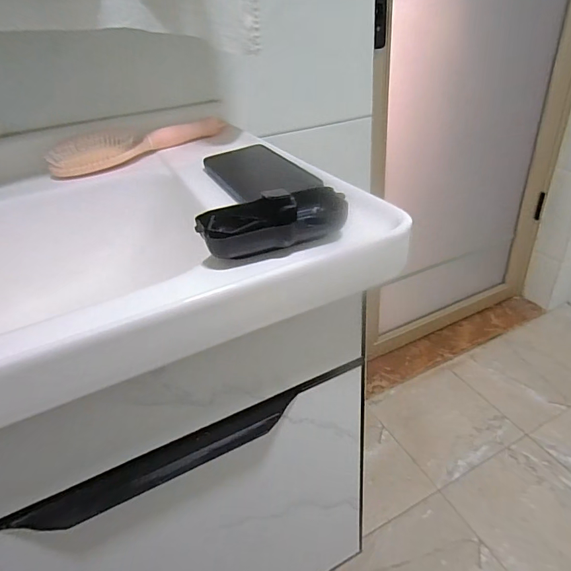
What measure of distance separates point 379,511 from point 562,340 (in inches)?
30.80

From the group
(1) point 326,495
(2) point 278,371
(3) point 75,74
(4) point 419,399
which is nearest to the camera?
(2) point 278,371

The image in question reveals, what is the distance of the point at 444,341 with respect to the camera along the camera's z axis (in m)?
1.29

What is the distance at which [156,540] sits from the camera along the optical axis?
0.37 m

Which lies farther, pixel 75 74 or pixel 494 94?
pixel 494 94

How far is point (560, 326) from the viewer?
1310 mm

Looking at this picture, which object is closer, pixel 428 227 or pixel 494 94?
pixel 494 94

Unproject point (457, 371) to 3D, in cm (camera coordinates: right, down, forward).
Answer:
(50.3, 25.1, 119.8)

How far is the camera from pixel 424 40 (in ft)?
3.29

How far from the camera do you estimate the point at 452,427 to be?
106.2cm

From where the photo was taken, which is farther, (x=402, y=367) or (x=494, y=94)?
(x=402, y=367)

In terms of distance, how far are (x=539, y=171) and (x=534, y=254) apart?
28.7cm

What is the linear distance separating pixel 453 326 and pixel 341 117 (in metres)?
0.86

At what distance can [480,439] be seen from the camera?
102.4 centimetres

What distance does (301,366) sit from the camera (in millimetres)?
385

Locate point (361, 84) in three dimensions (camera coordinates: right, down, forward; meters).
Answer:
(0.138, -0.364, 0.729)

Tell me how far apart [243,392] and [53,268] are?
325 mm

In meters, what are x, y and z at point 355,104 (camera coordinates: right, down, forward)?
(0.131, -0.334, 0.744)

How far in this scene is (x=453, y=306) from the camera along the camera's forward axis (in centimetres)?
130.9

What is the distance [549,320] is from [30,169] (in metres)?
1.49

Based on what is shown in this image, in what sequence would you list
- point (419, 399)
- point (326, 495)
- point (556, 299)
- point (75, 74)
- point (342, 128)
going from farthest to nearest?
point (556, 299)
point (419, 399)
point (342, 128)
point (75, 74)
point (326, 495)

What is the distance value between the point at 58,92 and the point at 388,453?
100.2 cm

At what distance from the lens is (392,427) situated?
108.8 centimetres
